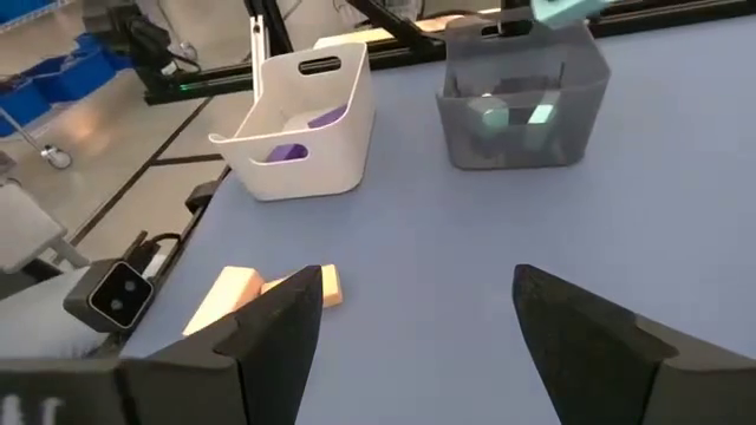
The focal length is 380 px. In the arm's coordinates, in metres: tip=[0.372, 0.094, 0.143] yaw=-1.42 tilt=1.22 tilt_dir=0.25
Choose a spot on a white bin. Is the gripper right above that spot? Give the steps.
White bin: at (300, 96)
Going straight down, the gripper lands: below the picture
Gap right in the picture ≈ -0.144 m
Gap up in the picture ≈ 0.409 m
Picture right, in the arm's axes = (cos(yaw), sin(yaw)) = (cos(-1.42), sin(-1.42)) = (0.150, -0.989)
Picture up, in the arm's axes = (-sin(yaw), cos(yaw)) = (0.989, 0.150)
Move = gap right × picture right + gap up × picture up = -0.144 × (0.150, -0.989) + 0.409 × (0.989, 0.150) = (0.383, 0.204) m
New position = tip + move = (0.372, 0.094) + (0.383, 0.204) = (0.755, 0.298) m
Distance to move = √(0.383² + 0.204²) = 0.434 m
Lined up (within 0.02 m)? 0.434 ≥ 0.02, so no
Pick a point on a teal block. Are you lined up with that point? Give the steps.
Teal block: at (549, 17)
Going straight down, the gripper lands: below the picture
Gap right in the picture ≈ 0.093 m
Gap up in the picture ≈ 0.176 m
Picture right, in the arm's axes = (cos(yaw), sin(yaw)) = (cos(-1.42), sin(-1.42)) = (0.150, -0.989)
Picture up, in the arm's axes = (-sin(yaw), cos(yaw)) = (0.989, 0.150)
Move = gap right × picture right + gap up × picture up = 0.093 × (0.150, -0.989) + 0.176 × (0.989, 0.150) = (0.188, -0.066) m
New position = tip + move = (0.372, 0.094) + (0.188, -0.066) = (0.560, 0.028) m
Distance to move = √(0.188² + (-0.066)²) = 0.199 m
Lined up (within 0.02 m)? 0.199 ≥ 0.02, so no
